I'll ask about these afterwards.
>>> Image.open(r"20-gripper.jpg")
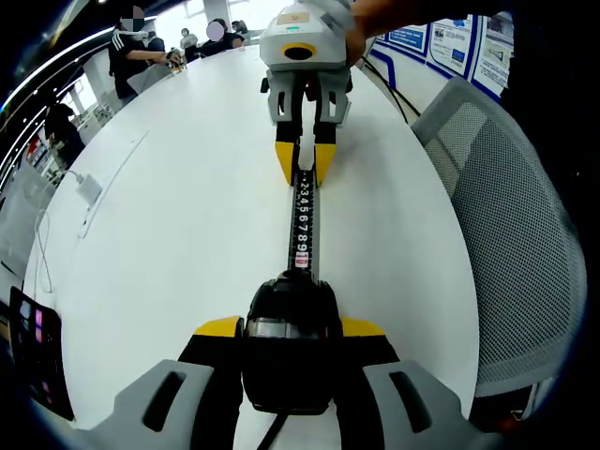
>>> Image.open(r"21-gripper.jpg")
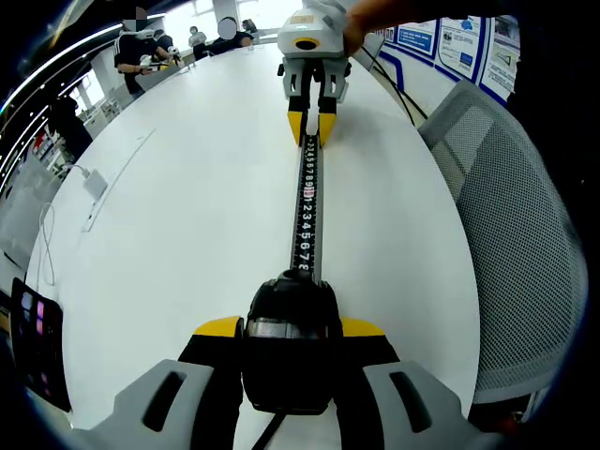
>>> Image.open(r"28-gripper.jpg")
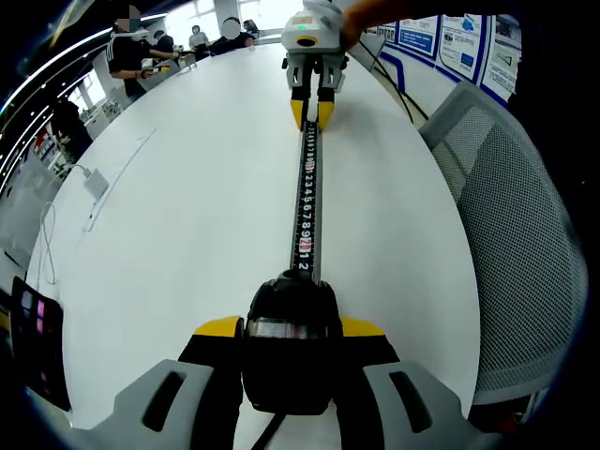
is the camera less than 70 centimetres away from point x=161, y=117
yes
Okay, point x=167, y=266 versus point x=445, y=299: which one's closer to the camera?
point x=445, y=299
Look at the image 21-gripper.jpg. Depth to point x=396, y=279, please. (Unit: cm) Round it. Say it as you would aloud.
seventeen centimetres
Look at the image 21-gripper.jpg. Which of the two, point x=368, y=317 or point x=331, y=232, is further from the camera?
point x=331, y=232
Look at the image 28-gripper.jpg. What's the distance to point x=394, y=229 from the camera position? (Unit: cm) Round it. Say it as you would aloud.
twenty centimetres
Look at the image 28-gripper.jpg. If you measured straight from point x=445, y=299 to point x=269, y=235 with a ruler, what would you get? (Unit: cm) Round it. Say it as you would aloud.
twenty centimetres
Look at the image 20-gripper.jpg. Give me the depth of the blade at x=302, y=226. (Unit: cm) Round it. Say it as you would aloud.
twenty centimetres
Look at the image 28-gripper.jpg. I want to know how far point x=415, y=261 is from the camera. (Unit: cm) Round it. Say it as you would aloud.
eighteen centimetres
